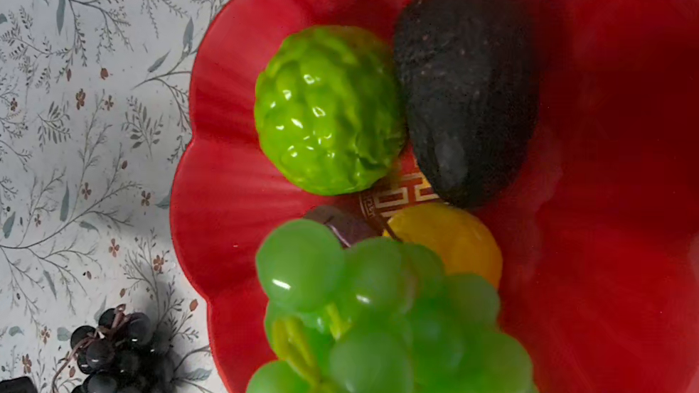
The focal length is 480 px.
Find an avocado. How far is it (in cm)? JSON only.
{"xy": [467, 79], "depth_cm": 17.9}
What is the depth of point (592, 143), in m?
0.193
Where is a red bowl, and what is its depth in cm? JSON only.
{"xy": [659, 168], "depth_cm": 16.4}
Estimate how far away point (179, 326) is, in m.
0.346
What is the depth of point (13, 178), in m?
0.501
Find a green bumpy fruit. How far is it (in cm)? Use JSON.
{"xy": [327, 116], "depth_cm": 20.0}
